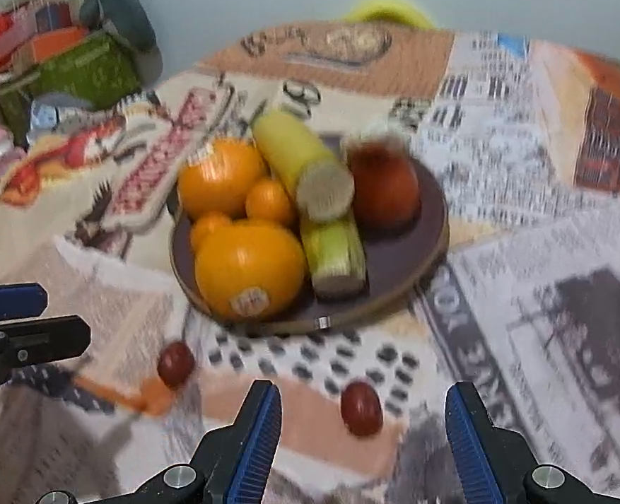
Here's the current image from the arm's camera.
The distance from the camera to the pomegranate at (x=384, y=184) is 10.5 inches.
The range from the camera to pixel (x=425, y=176) is 11.9 inches.
The picture puts the dark round plate at (x=430, y=237) at a depth of 10.4 inches.
The picture puts pixel (x=403, y=183) at a depth of 10.6 inches.
Pixel (x=475, y=116) appears at a camera distance of 16.9 inches.
Looking at pixel (x=412, y=244) and pixel (x=584, y=353), the camera sits closer to pixel (x=584, y=353).
